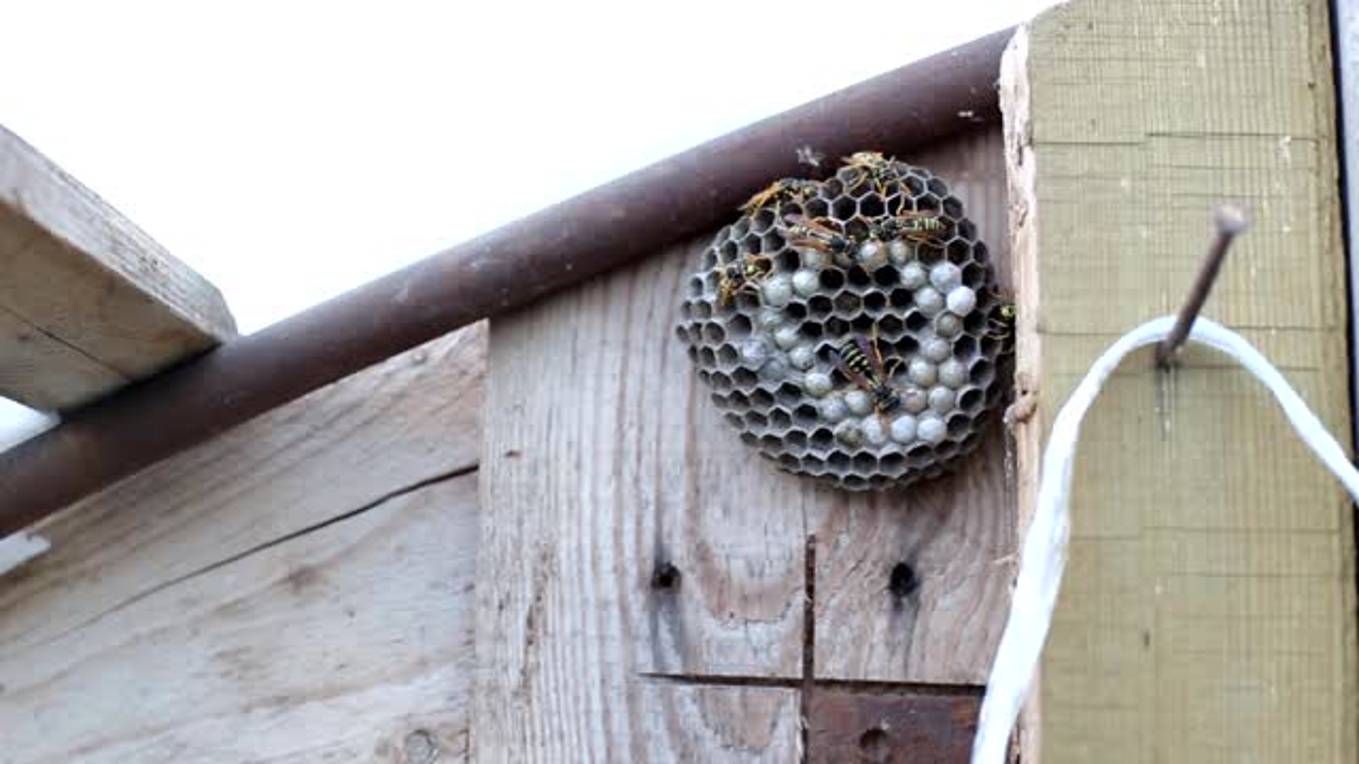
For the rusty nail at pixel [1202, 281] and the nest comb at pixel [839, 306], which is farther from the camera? I'd go with the nest comb.
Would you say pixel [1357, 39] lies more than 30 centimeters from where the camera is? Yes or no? yes
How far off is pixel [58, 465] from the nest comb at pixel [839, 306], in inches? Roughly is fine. Looks like 8 inches.
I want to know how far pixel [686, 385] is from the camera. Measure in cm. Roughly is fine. The depth is 73 centimeters.
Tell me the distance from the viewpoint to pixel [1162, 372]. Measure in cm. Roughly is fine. Somewhere near 59 centimeters.
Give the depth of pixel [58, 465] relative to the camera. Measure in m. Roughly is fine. Estimated at 0.74 meters.
